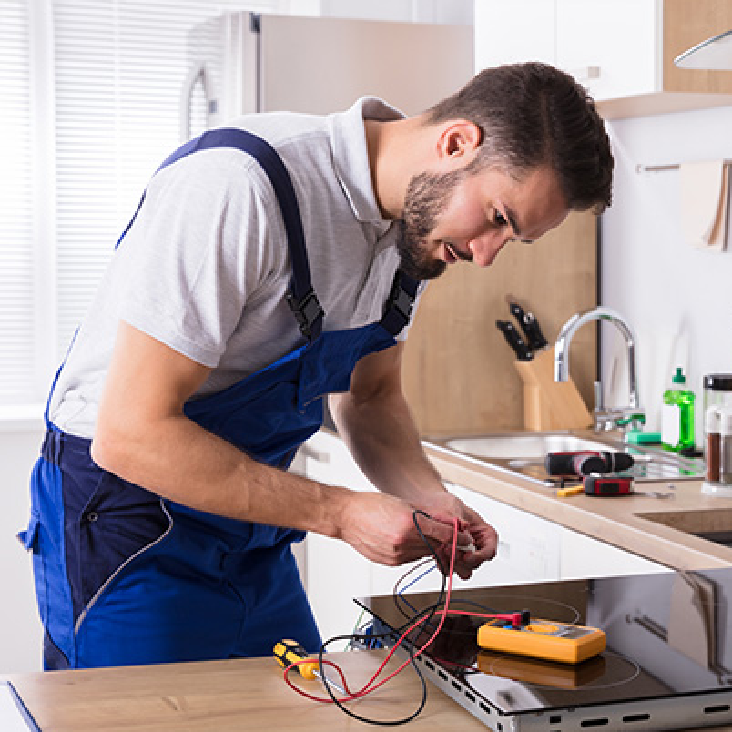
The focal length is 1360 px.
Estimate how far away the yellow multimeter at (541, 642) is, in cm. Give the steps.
Edges: (477, 630), (605, 649)
Physical size ≈ 12.5 cm
Size in the image = sqrt((605 - 477)^2 + (649 - 630)^2) = 129 px
Distance = focal length * physical size / size in the image = 1360 * 12.5 / 129 = 131.8 cm
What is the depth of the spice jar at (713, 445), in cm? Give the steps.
Edges: (712, 406), (712, 483)
Physical size ≈ 13.7 cm
Size in the image = 483 - 406 = 77 px
Distance = focal length * physical size / size in the image = 1360 * 13.7 / 77 = 242.0 cm
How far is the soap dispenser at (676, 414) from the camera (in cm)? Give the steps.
Edges: (677, 367), (678, 452)
Physical size ≈ 18.7 cm
Size in the image = sqrt((678 - 677)^2 + (452 - 367)^2) = 85 px
Distance = focal length * physical size / size in the image = 1360 * 18.7 / 85 = 299.2 cm
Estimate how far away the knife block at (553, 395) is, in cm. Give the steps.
Edges: (552, 346), (552, 431)
Physical size ≈ 21.3 cm
Size in the image = 431 - 346 = 85 px
Distance = focal length * physical size / size in the image = 1360 * 21.3 / 85 = 340.8 cm
